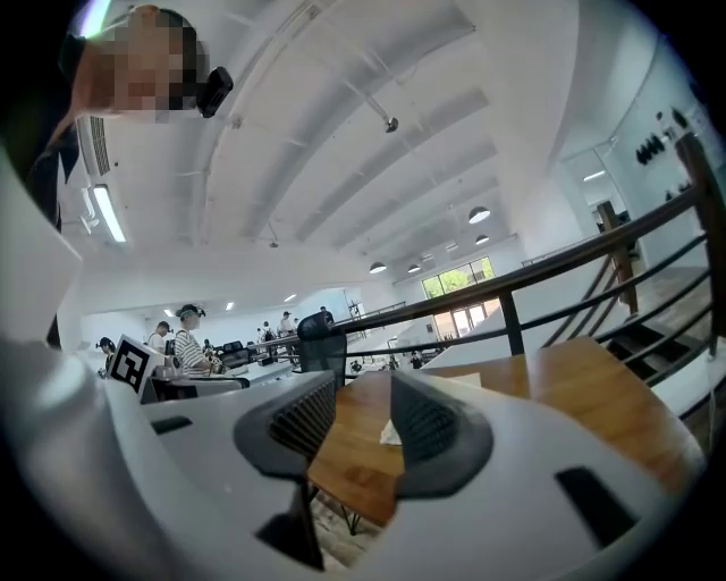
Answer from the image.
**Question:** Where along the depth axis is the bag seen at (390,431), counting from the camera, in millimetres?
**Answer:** The camera is 345 mm from the bag seen at (390,431).

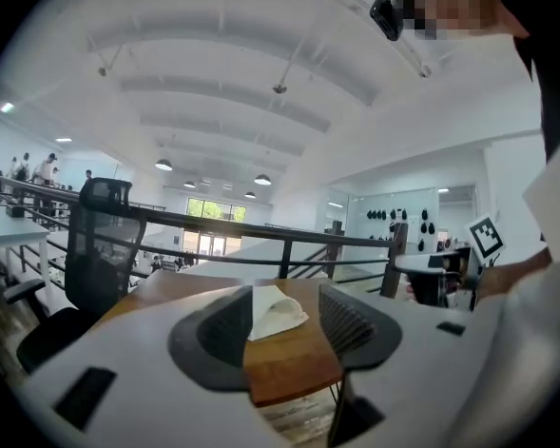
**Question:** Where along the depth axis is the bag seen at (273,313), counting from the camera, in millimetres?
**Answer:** The camera is 439 mm from the bag seen at (273,313).

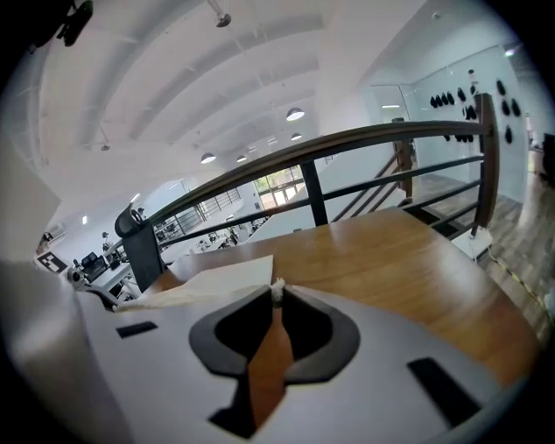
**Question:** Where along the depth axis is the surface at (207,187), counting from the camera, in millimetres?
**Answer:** The camera is 576 mm from the surface at (207,187).

